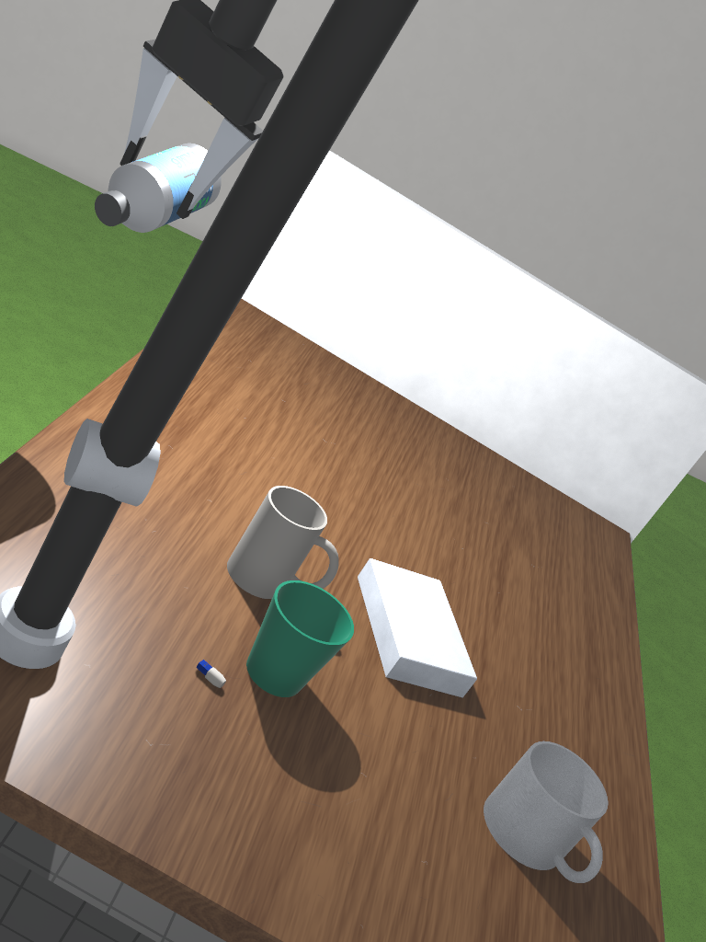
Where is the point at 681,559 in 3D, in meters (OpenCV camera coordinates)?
(1.120, 0.302, 3.710)

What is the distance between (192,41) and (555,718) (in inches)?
31.68

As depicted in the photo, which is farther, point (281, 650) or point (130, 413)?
point (281, 650)

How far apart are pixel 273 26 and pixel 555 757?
2.999 meters

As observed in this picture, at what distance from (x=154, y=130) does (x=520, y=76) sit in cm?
123.1

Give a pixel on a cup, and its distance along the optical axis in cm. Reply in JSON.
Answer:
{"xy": [291, 649], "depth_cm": 98.7}

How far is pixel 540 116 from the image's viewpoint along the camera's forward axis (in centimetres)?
369.6

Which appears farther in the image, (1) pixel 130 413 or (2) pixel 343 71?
(1) pixel 130 413

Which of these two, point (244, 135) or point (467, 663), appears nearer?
point (244, 135)

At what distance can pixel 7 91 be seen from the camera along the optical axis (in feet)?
11.595

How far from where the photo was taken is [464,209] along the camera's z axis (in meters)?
3.850

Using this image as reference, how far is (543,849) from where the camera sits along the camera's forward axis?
39.34 inches

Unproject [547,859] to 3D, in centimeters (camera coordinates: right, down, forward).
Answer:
(18.0, 35.9, 100.8)

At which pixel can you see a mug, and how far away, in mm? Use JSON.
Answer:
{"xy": [280, 543], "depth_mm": 1103}

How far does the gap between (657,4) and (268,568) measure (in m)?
3.097

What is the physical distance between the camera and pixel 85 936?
0.522 metres

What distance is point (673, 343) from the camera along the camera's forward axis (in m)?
4.189

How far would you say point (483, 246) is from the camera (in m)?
1.665

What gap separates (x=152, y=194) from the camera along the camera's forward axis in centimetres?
99.8
